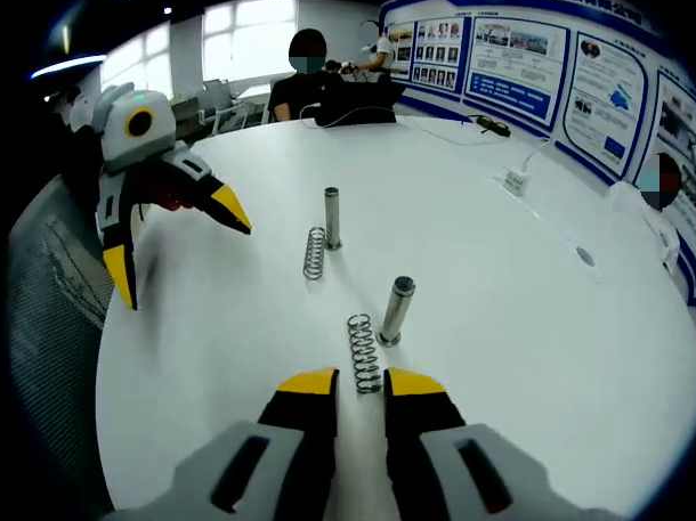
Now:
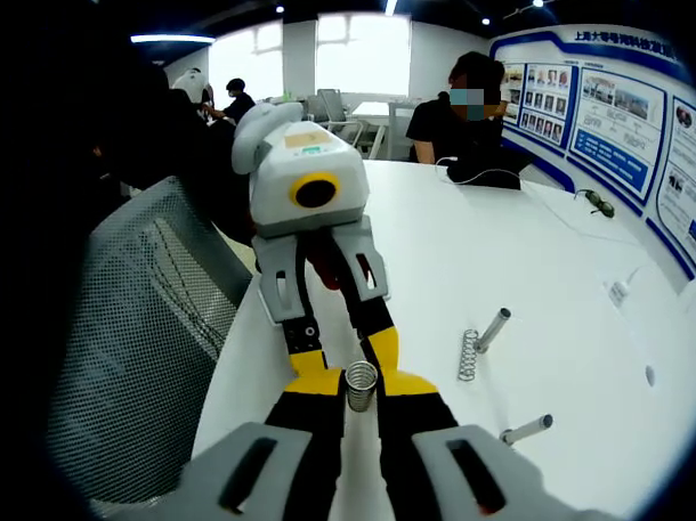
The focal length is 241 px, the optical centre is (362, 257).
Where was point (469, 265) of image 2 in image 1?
[325, 184]
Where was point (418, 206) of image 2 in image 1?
[279, 153]
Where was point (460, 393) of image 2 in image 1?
[314, 297]
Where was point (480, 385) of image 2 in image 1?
[339, 285]
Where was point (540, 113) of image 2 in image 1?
[431, 64]
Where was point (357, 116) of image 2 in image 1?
[243, 100]
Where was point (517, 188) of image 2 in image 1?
[392, 121]
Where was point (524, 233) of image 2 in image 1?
[394, 152]
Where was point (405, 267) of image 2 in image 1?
[257, 201]
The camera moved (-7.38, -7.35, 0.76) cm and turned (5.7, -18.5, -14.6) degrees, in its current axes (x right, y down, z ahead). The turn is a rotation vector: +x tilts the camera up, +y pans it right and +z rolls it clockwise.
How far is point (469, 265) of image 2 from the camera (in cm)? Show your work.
Match in image 1: (325, 184)
Lens distortion: too large to triangulate
Depth ≈ 30.8 cm
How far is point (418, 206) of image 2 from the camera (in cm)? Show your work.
Match in image 1: (279, 153)
Lens distortion: too large to triangulate
Depth ≈ 43.0 cm
